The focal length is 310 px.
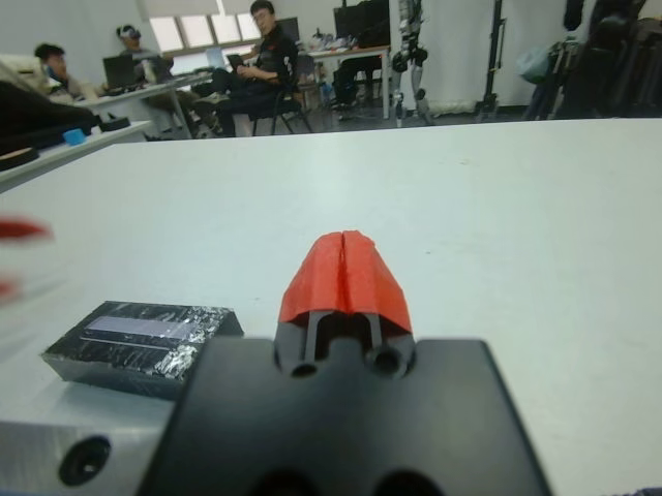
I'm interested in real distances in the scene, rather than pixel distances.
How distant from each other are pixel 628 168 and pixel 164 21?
15.056ft

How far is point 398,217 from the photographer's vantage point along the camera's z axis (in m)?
0.326

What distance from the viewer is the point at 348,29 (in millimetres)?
3079

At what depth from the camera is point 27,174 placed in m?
0.855

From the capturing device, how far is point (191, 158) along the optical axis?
62.3 cm

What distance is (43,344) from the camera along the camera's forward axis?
0.235 meters

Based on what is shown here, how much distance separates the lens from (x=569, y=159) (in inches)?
15.52

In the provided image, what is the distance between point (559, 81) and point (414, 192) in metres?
2.237

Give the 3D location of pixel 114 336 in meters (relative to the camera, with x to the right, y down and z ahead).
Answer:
(-0.143, 0.043, 0.194)

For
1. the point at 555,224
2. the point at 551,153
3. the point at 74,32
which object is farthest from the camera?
the point at 74,32

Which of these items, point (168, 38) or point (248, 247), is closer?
point (248, 247)

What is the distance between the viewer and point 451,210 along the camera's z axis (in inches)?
12.79

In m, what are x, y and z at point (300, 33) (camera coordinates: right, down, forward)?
(-0.461, -2.662, 3.487)

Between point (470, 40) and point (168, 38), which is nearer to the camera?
point (470, 40)

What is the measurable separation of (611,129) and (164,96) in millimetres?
3532

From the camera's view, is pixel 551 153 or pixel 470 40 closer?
pixel 551 153

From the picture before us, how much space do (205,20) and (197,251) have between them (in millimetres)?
4845

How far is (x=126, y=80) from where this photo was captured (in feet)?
8.652

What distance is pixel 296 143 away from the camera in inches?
24.64

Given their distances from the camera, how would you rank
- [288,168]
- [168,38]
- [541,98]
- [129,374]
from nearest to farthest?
[129,374] < [288,168] < [541,98] < [168,38]

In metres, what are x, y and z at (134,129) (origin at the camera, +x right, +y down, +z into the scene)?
(-0.765, -0.513, 1.138)

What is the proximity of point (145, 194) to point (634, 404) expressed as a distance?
0.594m

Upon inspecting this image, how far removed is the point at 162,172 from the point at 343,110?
3477 mm
